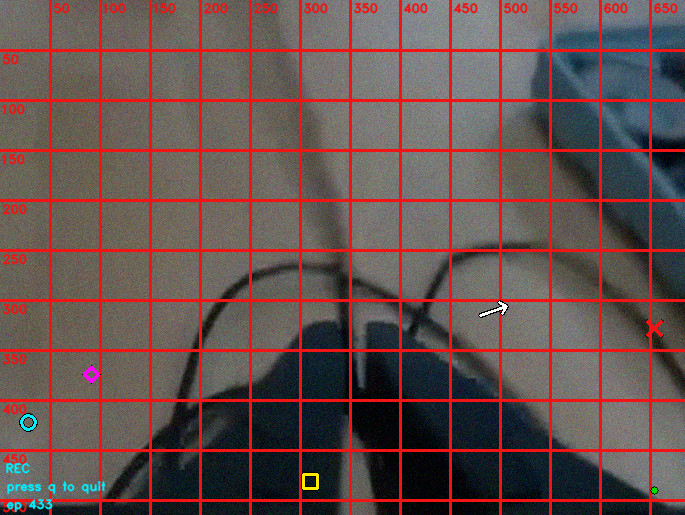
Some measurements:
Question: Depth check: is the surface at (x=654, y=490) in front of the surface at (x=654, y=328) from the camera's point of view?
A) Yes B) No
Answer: A

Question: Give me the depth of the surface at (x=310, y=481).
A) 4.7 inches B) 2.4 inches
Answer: B

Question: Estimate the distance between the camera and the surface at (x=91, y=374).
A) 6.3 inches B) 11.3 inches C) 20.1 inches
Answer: A

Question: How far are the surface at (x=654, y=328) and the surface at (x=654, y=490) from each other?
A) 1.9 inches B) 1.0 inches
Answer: A

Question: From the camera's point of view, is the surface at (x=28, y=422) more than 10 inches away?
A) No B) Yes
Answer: A

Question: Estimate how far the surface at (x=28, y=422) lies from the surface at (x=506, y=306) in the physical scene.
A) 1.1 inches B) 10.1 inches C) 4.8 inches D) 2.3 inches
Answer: C

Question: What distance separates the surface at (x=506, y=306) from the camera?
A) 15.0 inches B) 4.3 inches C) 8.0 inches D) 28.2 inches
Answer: C

